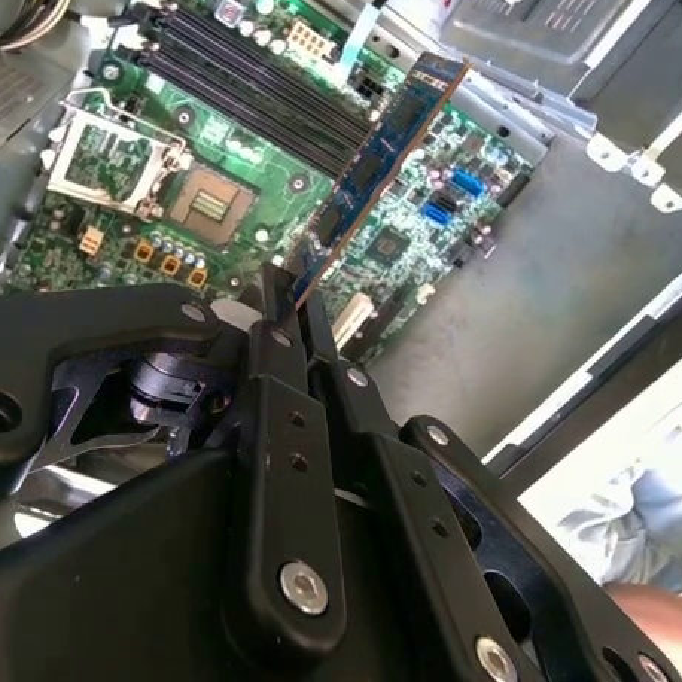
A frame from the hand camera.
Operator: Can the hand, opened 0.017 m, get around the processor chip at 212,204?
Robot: no
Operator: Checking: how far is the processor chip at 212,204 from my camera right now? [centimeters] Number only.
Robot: 34.9
